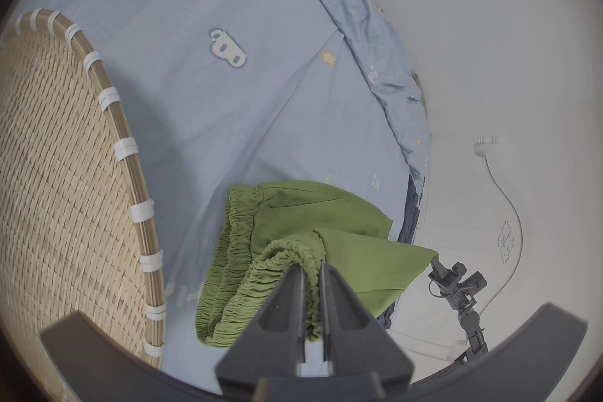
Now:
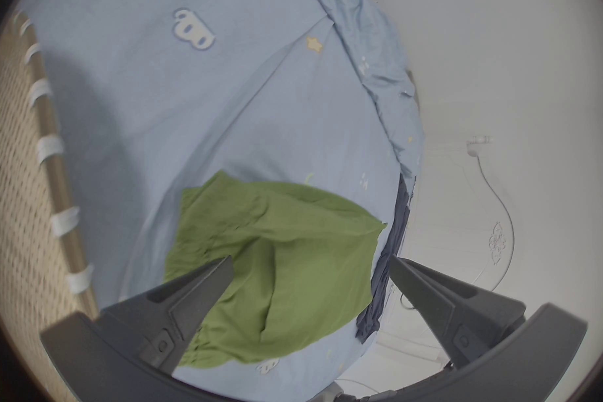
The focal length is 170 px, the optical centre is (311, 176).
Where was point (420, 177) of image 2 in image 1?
[429, 178]
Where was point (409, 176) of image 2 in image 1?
[418, 177]
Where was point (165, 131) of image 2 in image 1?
[213, 138]
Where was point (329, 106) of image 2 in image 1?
[343, 115]
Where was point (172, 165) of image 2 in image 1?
[219, 167]
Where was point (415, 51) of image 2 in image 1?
[420, 54]
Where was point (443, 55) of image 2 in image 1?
[447, 57]
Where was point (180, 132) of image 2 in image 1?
[225, 139]
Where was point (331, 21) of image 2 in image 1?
[342, 35]
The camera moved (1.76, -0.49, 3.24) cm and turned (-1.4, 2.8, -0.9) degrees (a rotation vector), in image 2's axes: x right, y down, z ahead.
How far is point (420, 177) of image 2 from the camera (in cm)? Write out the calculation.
Same point in image 1: (429, 178)
Lens distortion: too large to triangulate
Depth by eye ≈ 103.6 cm
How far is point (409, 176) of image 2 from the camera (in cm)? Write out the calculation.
Same point in image 1: (418, 177)
Lens distortion: too large to triangulate
Depth by eye ≈ 74.6 cm
